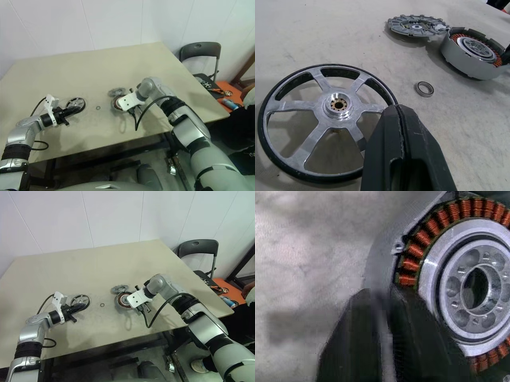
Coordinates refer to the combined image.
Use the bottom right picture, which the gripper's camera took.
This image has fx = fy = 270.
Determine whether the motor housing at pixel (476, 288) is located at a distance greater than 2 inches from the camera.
Yes.

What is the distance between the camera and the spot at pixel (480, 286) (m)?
I'd estimate 0.121 metres.

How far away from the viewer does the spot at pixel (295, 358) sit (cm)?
About 10.7 centimetres.

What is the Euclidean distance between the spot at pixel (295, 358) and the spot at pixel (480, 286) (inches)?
My estimate is 3.3 inches.

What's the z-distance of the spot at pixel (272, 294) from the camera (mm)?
I'd estimate 102 millimetres.

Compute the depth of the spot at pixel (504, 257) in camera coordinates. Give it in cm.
Estimated at 11.6 centimetres.

